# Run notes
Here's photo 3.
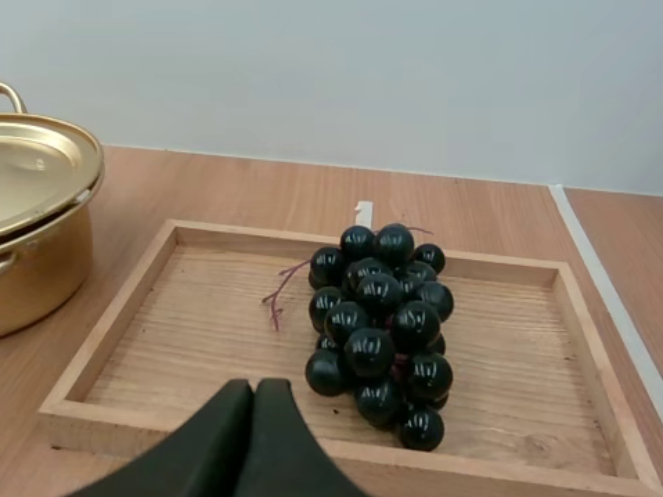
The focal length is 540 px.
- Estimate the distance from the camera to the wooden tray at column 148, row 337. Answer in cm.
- I'd say 28.8 centimetres.
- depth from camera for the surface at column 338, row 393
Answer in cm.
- 22.6 centimetres from the camera.
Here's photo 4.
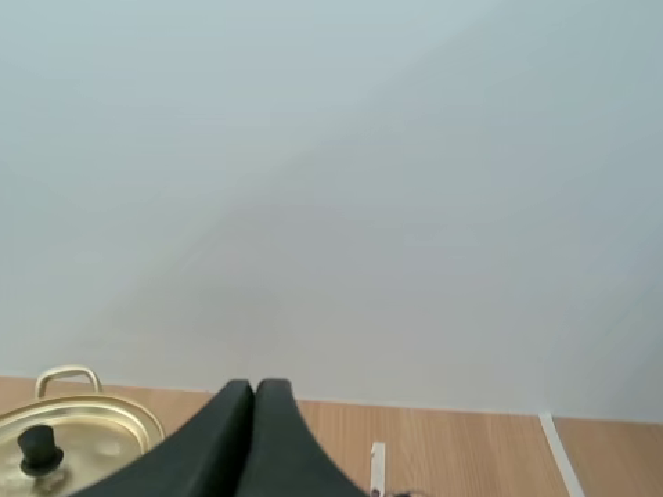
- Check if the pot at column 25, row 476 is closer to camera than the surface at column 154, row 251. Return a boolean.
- true
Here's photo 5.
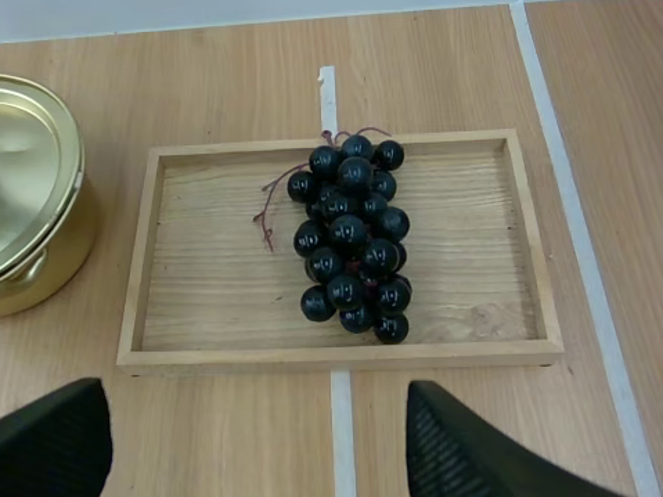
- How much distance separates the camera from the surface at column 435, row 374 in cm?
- Somewhere near 32.6 centimetres.
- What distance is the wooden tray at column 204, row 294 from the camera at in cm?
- Close to 35.0 centimetres.
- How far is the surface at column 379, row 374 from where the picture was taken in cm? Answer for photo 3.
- Estimated at 21.9 centimetres.
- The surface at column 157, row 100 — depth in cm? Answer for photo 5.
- About 43.8 centimetres from the camera.
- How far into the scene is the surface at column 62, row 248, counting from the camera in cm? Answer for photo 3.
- 29.3 centimetres.
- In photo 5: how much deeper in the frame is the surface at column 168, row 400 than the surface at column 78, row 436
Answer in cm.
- Roughly 22.8 centimetres.
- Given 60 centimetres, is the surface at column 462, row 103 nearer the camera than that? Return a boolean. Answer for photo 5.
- true
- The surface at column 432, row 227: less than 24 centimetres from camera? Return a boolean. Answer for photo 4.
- false
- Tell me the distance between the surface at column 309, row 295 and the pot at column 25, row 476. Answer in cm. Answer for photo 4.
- Best guess: 27.3 centimetres.
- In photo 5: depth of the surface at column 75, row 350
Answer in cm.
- 34.6 centimetres or so.
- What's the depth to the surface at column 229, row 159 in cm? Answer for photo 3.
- The surface at column 229, row 159 sits about 48.4 centimetres away.
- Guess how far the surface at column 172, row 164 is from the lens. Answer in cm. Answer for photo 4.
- I'd say 48.7 centimetres.
